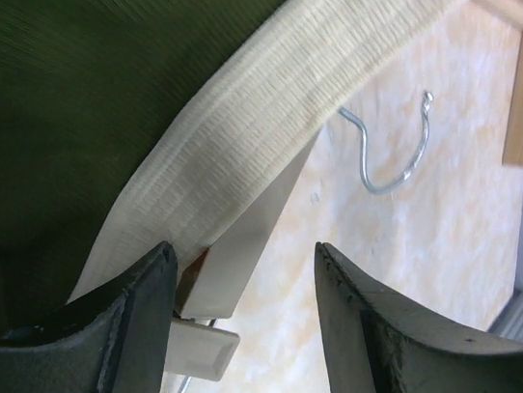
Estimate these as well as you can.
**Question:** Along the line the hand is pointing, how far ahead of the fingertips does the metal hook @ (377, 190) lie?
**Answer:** 9.6 cm.

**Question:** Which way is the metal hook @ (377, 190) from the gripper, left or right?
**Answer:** Right.

